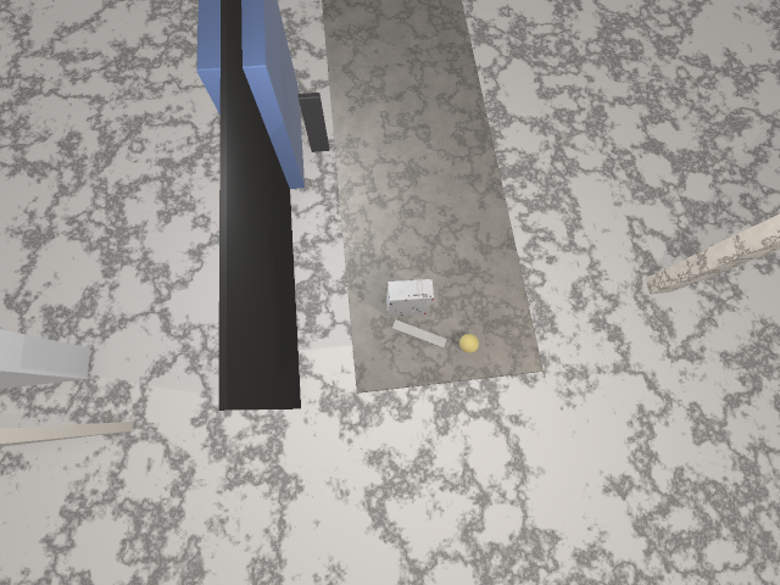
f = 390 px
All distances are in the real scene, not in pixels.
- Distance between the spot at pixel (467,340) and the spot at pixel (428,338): 4.7in
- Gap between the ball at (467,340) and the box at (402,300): 5.0in
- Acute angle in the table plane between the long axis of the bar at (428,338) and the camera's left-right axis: 21°
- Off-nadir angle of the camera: 16°
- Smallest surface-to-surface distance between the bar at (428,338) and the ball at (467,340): 1.6in
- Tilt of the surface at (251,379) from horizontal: 90°
